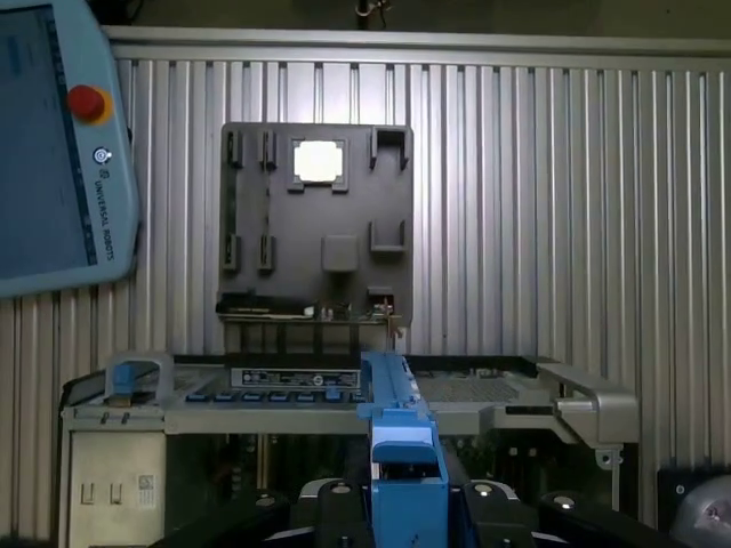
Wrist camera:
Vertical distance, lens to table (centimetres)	48.5
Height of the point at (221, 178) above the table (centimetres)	2.1
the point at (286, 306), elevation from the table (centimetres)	7.1
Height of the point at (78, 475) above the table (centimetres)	16.1
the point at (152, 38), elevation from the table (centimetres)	0.0
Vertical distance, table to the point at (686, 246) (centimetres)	0.0
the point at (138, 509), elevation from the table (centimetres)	16.0
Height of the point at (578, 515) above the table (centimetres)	39.5
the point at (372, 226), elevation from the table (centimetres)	2.5
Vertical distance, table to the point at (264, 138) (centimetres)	2.7
